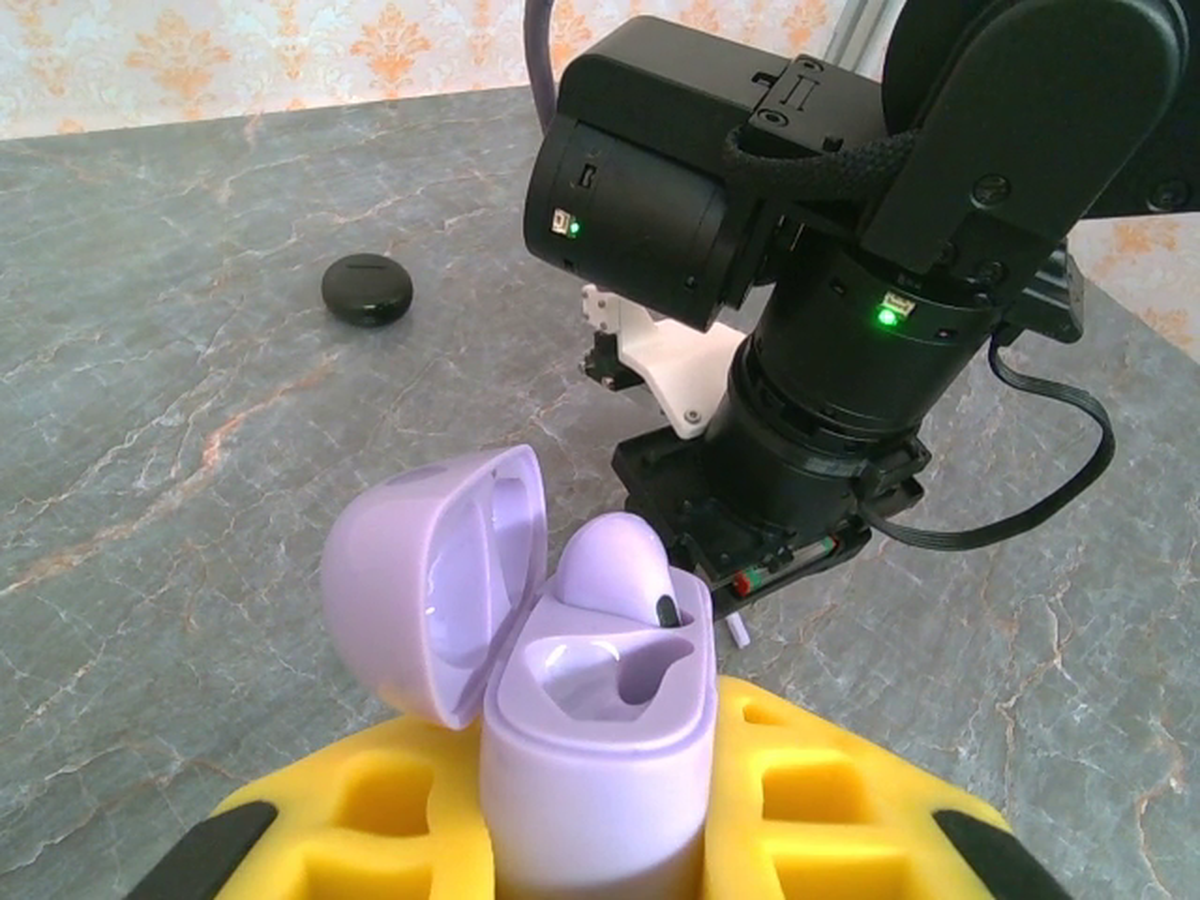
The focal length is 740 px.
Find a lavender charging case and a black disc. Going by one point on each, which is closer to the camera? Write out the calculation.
Lavender charging case: at (600, 752), depth: about 5.6 cm
Black disc: at (366, 289), depth: about 40.1 cm
Comparison: 5.6 < 40.1
Closer to the camera: lavender charging case
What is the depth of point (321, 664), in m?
0.293
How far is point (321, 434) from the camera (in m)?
0.361
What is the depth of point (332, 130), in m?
0.519
